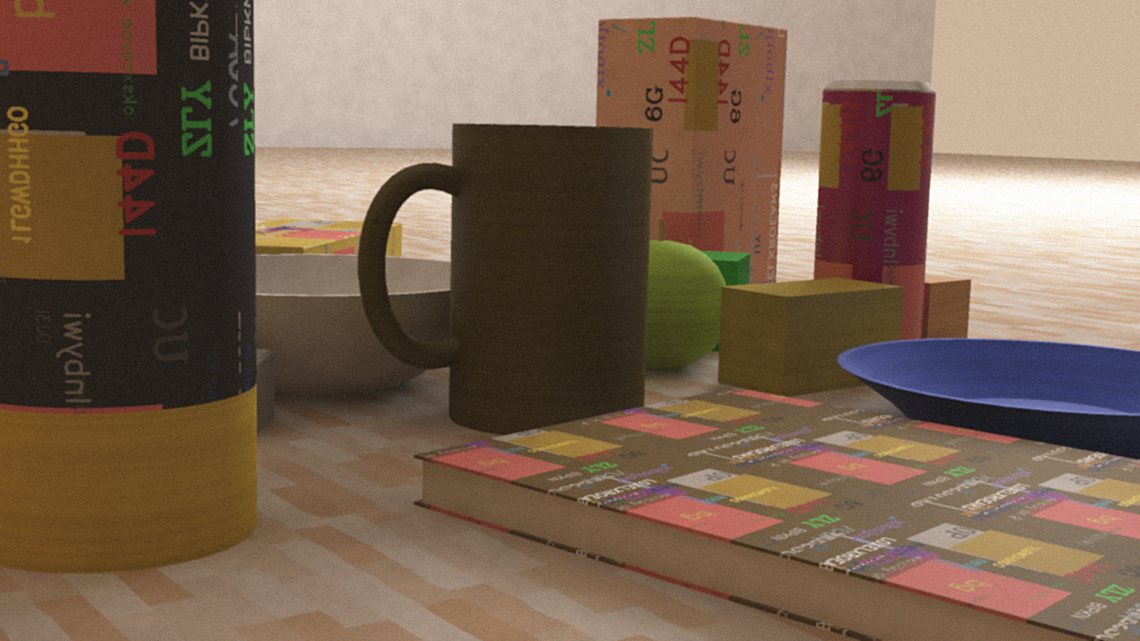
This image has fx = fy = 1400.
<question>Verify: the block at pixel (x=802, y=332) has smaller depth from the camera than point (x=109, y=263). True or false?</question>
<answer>false</answer>
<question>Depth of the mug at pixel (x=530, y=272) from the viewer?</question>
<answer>It's roughly 49.3 centimetres from the lens.</answer>
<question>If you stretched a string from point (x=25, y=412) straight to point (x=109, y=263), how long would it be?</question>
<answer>I get 4.2 centimetres.</answer>
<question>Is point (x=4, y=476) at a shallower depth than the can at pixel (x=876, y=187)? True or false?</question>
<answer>true</answer>
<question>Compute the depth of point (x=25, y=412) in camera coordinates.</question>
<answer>Roughly 33.9 centimetres from the viewpoint.</answer>
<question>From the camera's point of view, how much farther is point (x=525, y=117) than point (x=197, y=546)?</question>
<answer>Looks like 447.5 centimetres.</answer>
